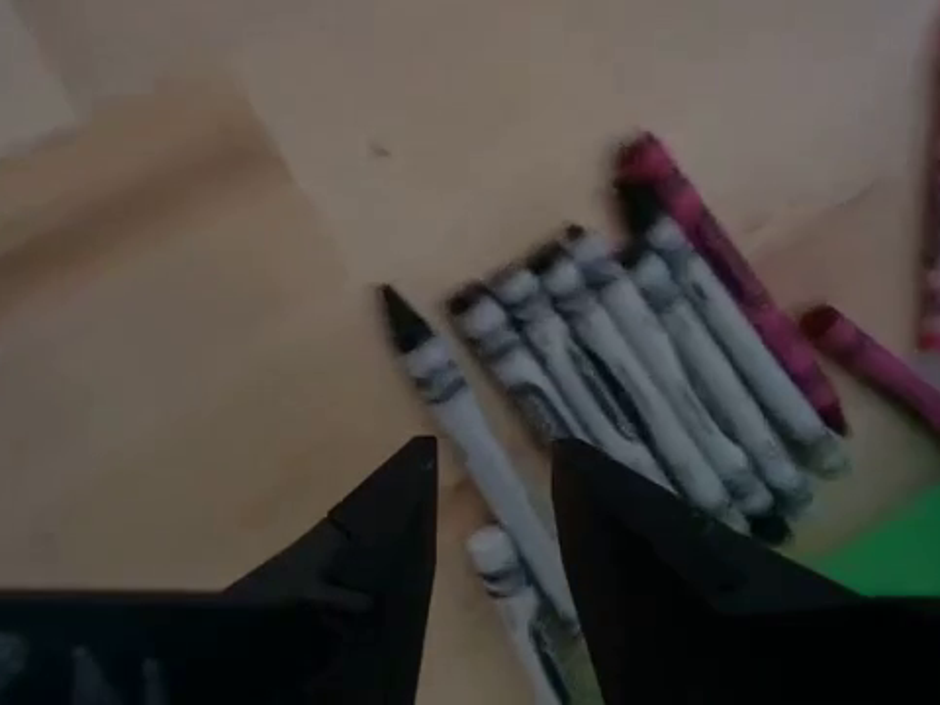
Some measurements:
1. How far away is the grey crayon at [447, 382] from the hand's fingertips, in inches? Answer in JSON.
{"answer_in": 0.9}
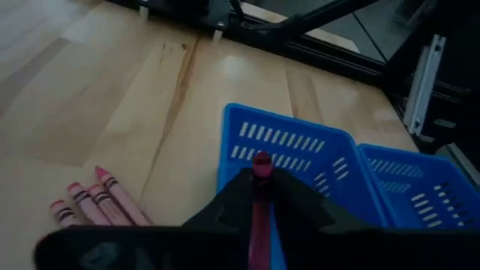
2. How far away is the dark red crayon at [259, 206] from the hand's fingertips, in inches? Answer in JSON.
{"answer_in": 0.6}
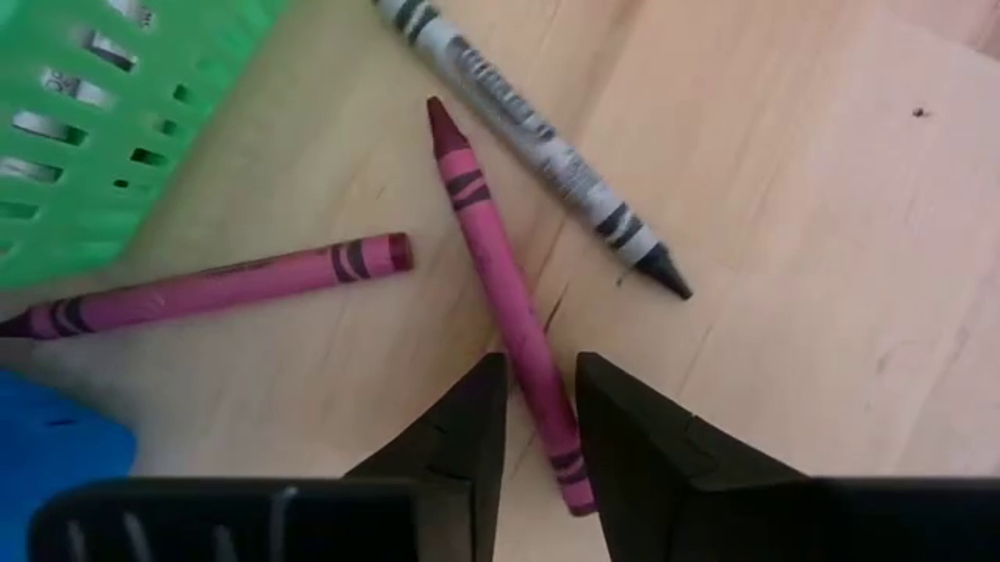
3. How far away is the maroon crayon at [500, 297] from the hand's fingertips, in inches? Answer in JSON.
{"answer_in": 0.8}
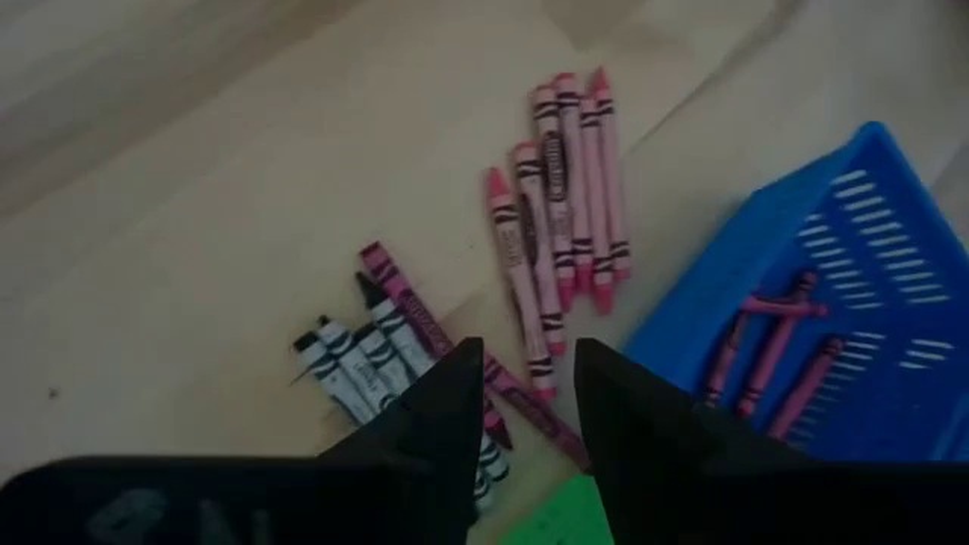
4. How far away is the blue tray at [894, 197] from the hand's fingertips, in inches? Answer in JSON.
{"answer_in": 7.3}
